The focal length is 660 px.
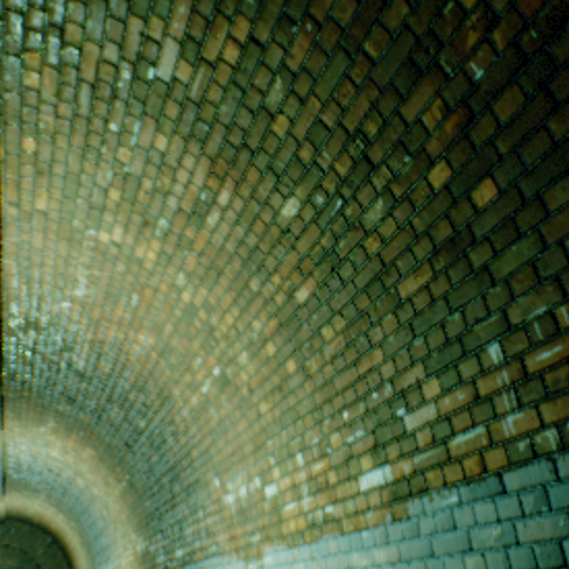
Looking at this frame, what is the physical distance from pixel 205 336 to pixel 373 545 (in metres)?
2.32

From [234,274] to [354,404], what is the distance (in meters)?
1.30

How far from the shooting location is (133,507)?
400 inches

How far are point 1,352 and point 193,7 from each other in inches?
223

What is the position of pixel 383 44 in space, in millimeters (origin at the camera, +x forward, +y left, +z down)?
(2555, -400, -948)

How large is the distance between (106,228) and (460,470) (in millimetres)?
3250

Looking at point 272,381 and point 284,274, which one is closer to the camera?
point 284,274

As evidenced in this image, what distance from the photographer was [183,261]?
482 centimetres

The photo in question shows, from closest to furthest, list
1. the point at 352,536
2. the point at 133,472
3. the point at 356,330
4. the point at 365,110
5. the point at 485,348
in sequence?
the point at 485,348 → the point at 365,110 → the point at 356,330 → the point at 352,536 → the point at 133,472

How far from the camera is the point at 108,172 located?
4412 mm

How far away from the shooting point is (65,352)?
7.56 m

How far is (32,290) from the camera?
634 centimetres

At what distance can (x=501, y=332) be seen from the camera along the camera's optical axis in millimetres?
2460

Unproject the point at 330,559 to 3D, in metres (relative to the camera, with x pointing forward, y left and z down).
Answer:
(4.00, -0.29, 1.64)

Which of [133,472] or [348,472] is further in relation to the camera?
[133,472]

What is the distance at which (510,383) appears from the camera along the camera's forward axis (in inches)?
96.0

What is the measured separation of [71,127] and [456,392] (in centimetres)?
278

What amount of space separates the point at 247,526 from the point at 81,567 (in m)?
14.7

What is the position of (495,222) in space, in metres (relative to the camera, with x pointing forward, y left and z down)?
(2.41, -0.81, -0.24)

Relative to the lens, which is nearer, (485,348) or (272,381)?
(485,348)

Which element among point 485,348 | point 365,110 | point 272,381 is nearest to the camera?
point 485,348

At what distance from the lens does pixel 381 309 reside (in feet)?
10.6

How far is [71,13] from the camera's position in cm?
335
